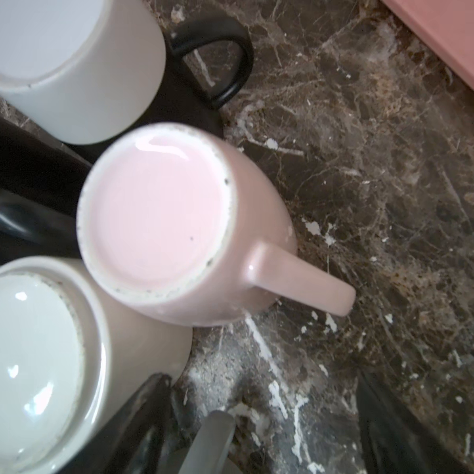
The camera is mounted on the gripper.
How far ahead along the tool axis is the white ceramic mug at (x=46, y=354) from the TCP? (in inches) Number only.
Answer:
0.4
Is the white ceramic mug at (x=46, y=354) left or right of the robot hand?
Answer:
left
